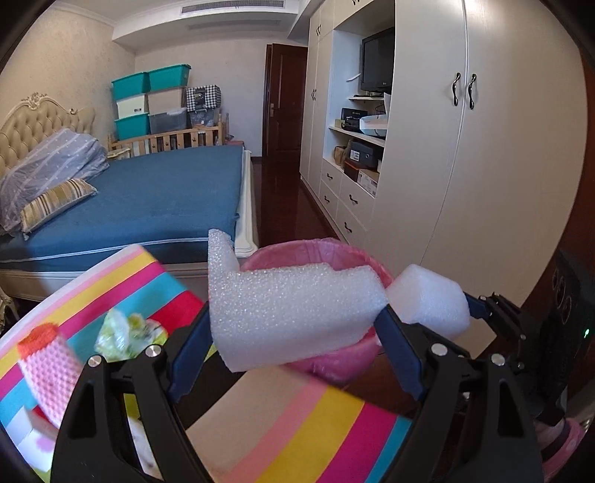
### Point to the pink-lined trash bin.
335,366

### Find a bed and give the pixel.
149,201

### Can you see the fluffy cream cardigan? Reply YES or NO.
NO.

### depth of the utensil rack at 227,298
No utensil rack in this image.

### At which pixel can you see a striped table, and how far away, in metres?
298,431, 0.168 metres

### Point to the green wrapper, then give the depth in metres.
123,334, 0.166 metres

